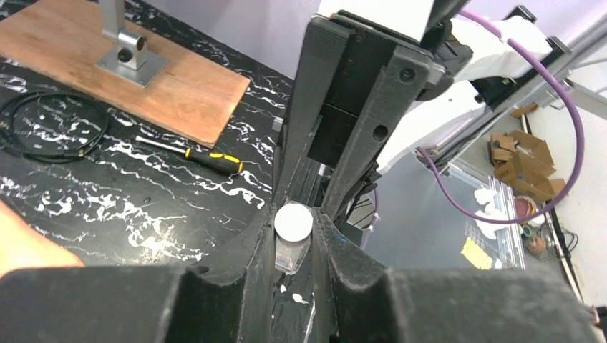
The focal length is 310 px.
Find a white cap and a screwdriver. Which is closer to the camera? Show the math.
White cap: pixel (293, 219), depth ≈ 12.6 cm
Screwdriver: pixel (220, 161), depth ≈ 56.7 cm
Comparison: 12.6 < 56.7
Answer: white cap
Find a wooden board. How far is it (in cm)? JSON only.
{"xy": [54, 39], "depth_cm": 58.4}
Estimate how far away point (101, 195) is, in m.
0.482
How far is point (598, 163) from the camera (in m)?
2.255
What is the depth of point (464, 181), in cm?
86.2
